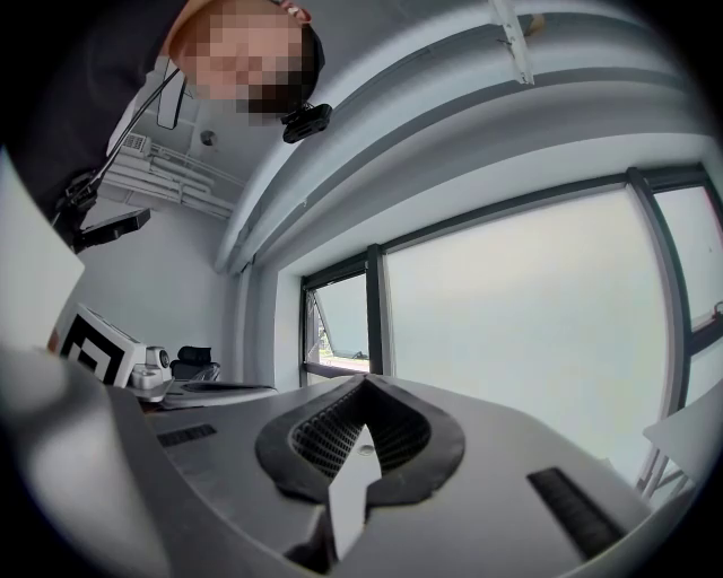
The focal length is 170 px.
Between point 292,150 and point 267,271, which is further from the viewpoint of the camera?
point 267,271

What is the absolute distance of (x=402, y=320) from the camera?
1013 millimetres

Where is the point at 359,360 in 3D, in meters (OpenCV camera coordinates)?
(-0.037, 0.631, 1.417)

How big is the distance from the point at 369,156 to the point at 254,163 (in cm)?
189.4

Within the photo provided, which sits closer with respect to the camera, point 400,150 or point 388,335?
point 400,150

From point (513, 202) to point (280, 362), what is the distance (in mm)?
1953

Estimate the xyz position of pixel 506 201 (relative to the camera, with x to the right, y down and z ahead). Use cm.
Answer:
(70.8, -43.1, 64.6)

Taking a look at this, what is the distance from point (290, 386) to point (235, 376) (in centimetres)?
83.4

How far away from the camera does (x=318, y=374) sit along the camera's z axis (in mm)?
1323

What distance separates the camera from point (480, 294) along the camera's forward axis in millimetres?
757

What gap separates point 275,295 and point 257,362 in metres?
0.86

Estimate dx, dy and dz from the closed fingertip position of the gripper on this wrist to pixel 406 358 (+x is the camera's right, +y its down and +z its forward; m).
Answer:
(0.256, 0.364, 0.848)

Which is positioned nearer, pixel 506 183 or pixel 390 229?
pixel 506 183

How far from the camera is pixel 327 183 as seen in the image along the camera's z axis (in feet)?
3.07

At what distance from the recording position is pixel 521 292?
0.63 metres

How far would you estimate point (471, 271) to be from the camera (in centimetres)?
79.9

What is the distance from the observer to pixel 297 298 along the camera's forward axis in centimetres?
159.6

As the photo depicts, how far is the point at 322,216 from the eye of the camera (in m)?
1.13

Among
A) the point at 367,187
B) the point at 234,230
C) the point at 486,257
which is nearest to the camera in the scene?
the point at 486,257

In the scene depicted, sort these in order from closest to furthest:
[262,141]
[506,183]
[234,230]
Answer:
[506,183], [234,230], [262,141]

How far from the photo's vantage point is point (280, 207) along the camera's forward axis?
3.092 feet

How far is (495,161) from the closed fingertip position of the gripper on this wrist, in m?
0.81

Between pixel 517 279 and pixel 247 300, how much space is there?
7.963 ft

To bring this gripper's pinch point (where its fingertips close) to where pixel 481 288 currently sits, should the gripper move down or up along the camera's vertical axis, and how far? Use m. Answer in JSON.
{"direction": "up", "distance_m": 0.052}

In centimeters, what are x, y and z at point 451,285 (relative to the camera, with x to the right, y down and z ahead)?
(46.9, -1.7, 86.0)

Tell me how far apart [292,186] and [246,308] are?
1.61 m

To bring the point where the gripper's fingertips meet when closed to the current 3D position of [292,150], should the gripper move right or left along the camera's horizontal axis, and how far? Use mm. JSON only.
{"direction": "left", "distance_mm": 322}
